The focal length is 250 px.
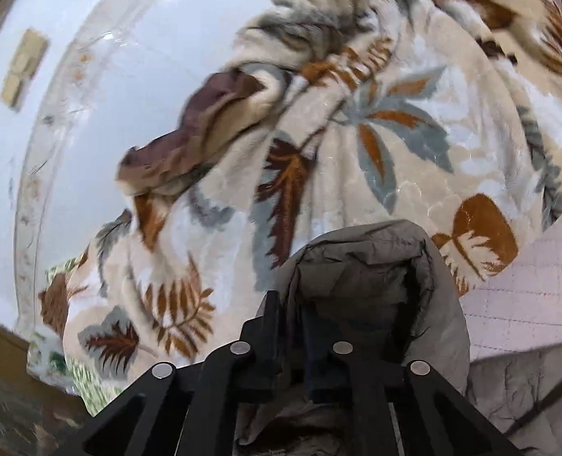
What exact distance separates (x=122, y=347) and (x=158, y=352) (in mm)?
71

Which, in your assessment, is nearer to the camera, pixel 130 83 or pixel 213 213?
pixel 213 213

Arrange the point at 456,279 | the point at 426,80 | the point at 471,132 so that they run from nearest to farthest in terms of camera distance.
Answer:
the point at 471,132 → the point at 426,80 → the point at 456,279

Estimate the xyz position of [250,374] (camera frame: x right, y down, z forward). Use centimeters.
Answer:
(-0.9, 4.5, 6.9)

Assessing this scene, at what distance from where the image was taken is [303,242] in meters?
0.23

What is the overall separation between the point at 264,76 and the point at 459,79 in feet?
0.63

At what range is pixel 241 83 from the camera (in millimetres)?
226

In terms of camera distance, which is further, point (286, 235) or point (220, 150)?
point (220, 150)

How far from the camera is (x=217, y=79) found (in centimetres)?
24.4

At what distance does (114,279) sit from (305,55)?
41.6cm

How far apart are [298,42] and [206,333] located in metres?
0.36

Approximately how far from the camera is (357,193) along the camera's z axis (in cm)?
21.0

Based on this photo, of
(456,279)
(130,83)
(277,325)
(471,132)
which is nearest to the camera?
(277,325)

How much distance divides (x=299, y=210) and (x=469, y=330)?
24.7cm

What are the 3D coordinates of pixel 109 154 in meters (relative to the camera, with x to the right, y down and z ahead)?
(-0.331, -0.143, 0.392)

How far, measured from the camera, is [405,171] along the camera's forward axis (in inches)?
7.61

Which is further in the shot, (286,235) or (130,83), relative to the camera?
(130,83)

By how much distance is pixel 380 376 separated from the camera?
0.208ft

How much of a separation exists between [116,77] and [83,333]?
430 mm

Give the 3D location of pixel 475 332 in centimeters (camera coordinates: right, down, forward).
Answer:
(22.7, 12.1, 21.3)

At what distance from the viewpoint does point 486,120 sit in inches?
5.90

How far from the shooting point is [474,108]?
0.15m

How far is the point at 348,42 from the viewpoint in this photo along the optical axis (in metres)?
0.24
